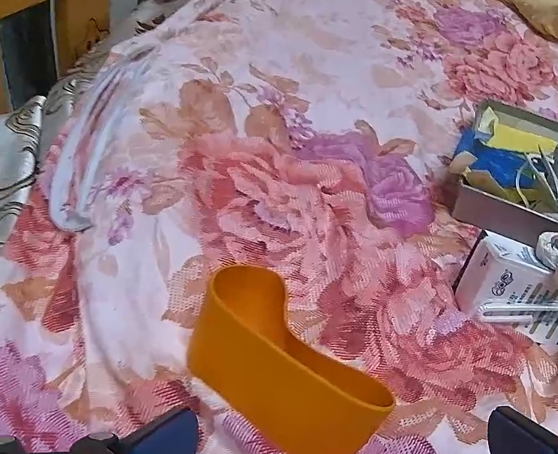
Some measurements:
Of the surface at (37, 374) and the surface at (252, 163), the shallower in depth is the surface at (37, 374).
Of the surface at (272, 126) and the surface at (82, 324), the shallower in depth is the surface at (82, 324).
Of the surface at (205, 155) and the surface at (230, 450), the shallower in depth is the surface at (230, 450).
